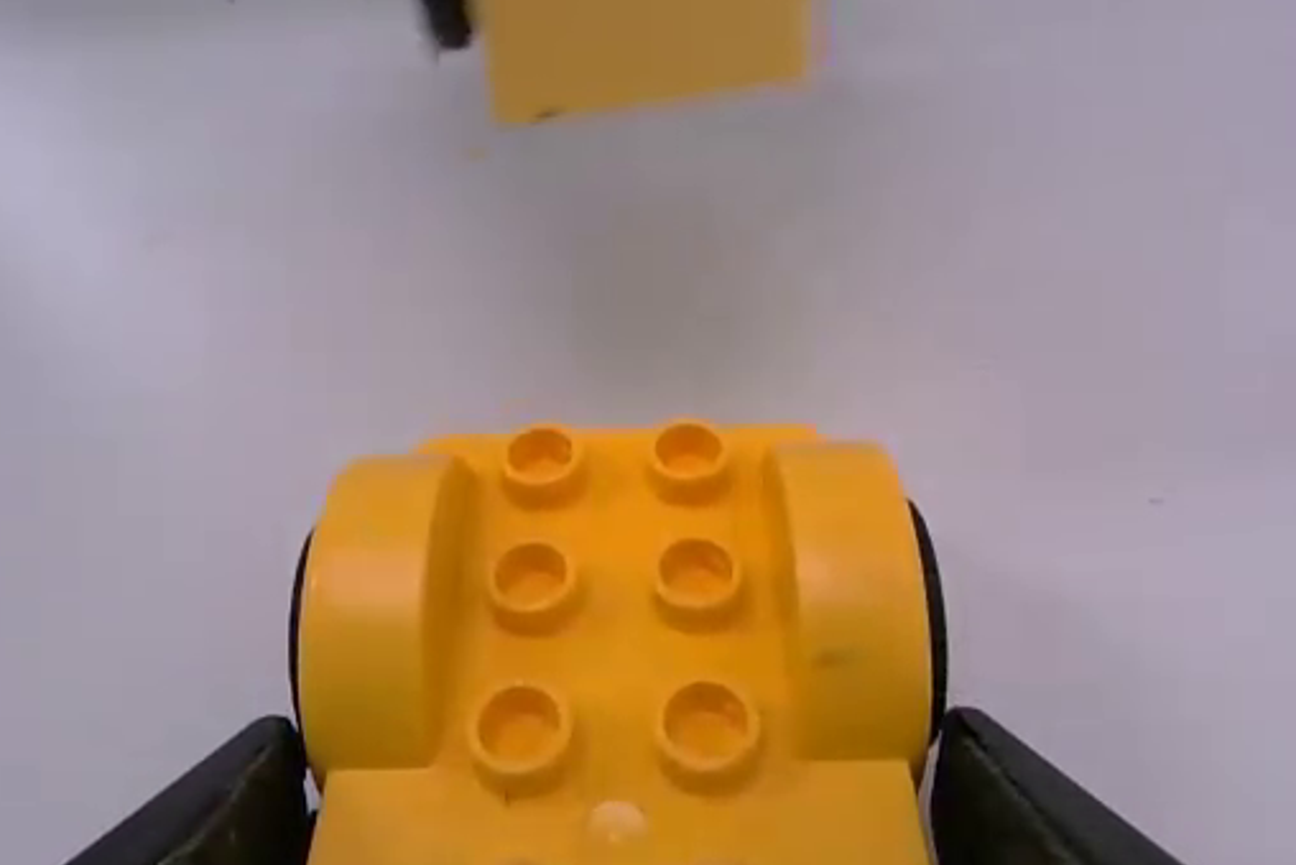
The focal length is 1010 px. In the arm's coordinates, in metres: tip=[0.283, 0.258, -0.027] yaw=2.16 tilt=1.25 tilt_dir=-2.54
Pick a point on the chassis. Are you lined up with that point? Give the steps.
Chassis: at (613, 646)
Where the gripper would land if lowered vertically: (622, 771)
Error right in the image ≈ 0.000 m
Error up in the image ≈ 0.006 m
Image right, in the arm's axes = (cos(yaw), sin(yaw)) = (cos(2.16), sin(2.16)) = (-0.556, 0.831)
Image up, in the arm's axes = (-sin(yaw), cos(yaw)) = (-0.831, -0.556)
Move = error right * image right + error up * image up = 0.000 * (-0.556, 0.831) + 0.006 * (-0.831, -0.556) = (-0.005, -0.003) m
New position = tip + move = (0.283, 0.258) + (-0.005, -0.003) = (0.278, 0.255) m
Distance to move = sqrt((-0.005)^2 + (-0.003)^2) = 0.006 m
Lined up (within 0.02 m)? 0.006 < 0.02, so yes
